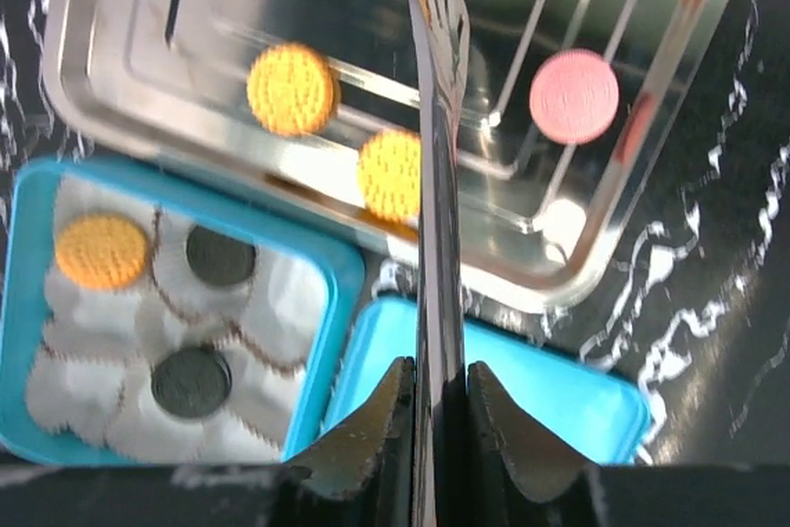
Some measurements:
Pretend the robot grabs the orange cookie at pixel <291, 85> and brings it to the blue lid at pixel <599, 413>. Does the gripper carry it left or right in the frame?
Right

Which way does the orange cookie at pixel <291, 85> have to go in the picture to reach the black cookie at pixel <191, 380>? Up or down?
Down

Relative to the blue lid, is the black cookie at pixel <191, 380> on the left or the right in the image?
Left

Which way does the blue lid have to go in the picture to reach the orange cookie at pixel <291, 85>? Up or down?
Up

